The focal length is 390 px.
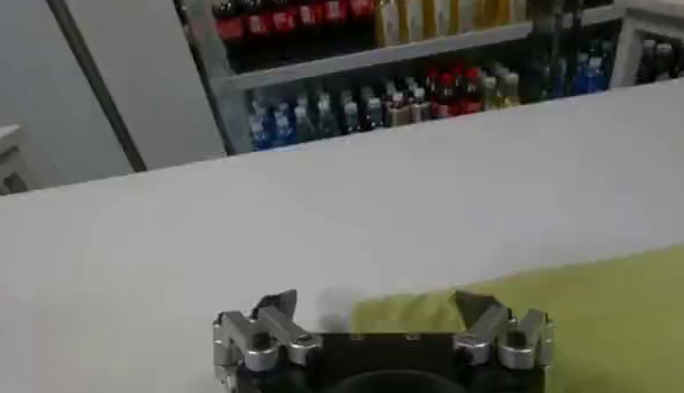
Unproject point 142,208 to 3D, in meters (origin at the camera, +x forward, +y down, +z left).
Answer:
(0.411, 0.013, 0.210)

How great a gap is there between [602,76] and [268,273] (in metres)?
1.292

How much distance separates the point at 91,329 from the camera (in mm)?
272

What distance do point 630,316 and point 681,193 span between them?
0.144 m

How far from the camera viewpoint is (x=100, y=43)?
5.306ft

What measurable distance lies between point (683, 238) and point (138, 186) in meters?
0.512

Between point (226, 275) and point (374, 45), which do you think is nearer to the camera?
point (226, 275)

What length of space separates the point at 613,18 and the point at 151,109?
1.763 metres

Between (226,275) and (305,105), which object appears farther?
(305,105)

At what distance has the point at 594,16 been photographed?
103.7cm

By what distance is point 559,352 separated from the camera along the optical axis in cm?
19.5

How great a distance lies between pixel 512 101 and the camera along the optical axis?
3.965ft

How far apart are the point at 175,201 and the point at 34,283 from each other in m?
0.135

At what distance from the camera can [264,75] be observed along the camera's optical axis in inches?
43.76

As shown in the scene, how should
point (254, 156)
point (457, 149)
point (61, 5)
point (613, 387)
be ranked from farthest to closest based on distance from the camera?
point (61, 5), point (254, 156), point (457, 149), point (613, 387)

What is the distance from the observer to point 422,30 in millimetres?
1101

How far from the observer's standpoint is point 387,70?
4.340ft

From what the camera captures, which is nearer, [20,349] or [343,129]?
[20,349]

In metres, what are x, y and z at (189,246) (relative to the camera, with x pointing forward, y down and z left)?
(0.339, 0.043, 0.133)

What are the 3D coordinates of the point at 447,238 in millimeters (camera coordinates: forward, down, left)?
(290, 31, -80)

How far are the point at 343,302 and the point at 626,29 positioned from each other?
1.118 metres

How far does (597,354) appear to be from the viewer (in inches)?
7.52

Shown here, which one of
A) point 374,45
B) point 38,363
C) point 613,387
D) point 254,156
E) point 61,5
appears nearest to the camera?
point 613,387
